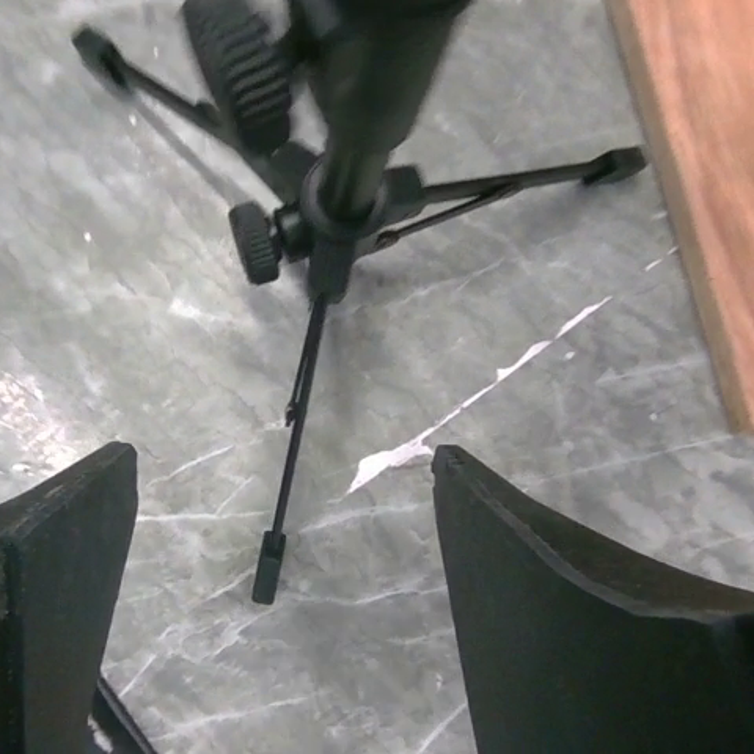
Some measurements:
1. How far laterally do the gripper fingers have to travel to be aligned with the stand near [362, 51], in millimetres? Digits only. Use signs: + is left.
-13
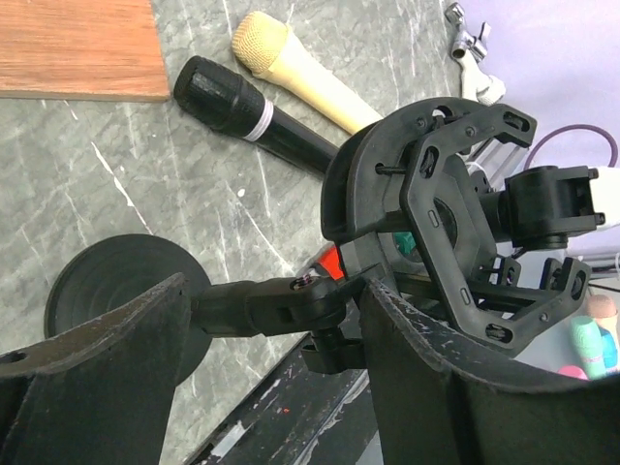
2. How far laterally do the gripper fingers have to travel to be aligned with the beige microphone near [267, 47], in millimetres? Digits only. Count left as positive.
16
